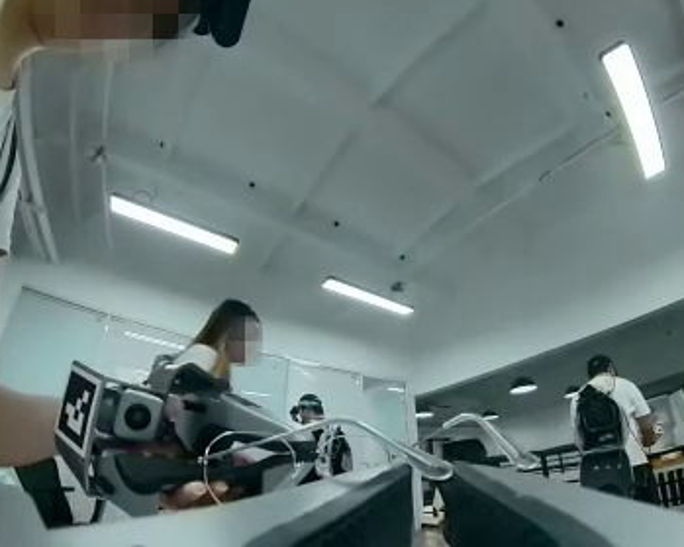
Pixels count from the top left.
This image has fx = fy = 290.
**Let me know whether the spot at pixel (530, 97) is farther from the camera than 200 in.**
nope

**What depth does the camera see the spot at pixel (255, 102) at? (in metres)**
2.858 m

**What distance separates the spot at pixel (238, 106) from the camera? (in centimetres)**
289.9 cm

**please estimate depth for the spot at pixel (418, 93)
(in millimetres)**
2556 mm

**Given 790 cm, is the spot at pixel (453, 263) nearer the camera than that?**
yep

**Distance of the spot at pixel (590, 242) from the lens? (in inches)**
109.3 in

